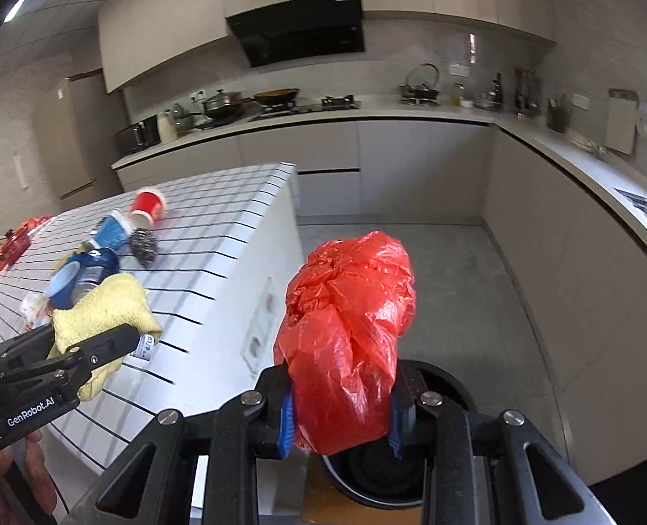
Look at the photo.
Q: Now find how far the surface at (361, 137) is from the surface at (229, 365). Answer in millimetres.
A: roughly 1470 millimetres
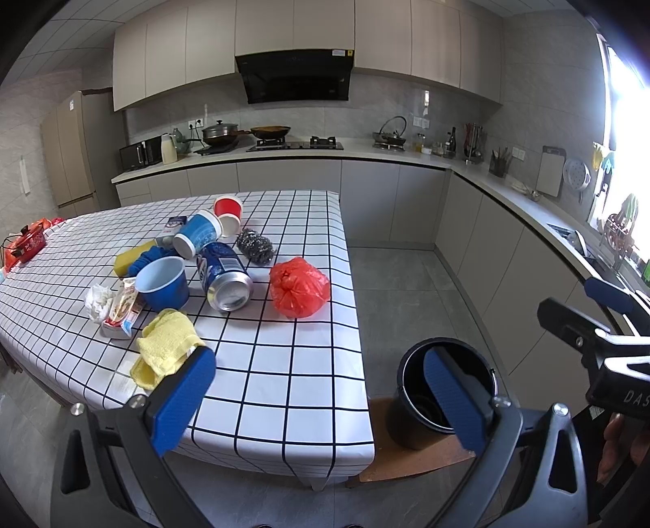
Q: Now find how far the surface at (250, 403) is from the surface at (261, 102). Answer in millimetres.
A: roughly 2166 millimetres
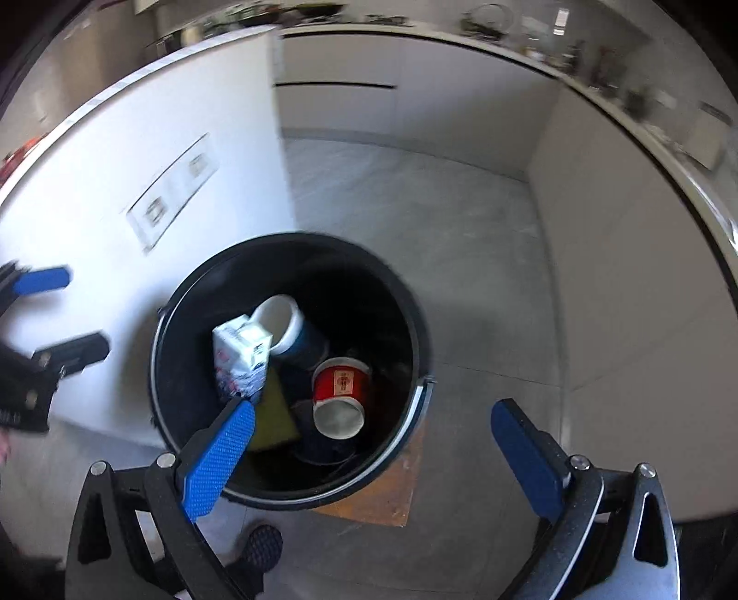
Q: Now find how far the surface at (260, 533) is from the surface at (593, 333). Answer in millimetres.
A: roughly 1157 millimetres
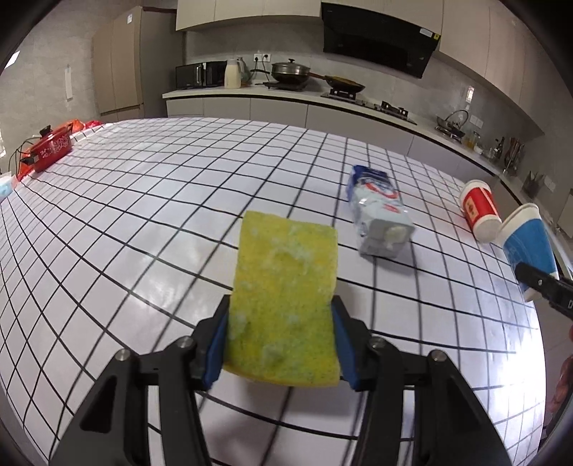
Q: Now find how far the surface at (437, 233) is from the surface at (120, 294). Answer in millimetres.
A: roughly 340 millimetres
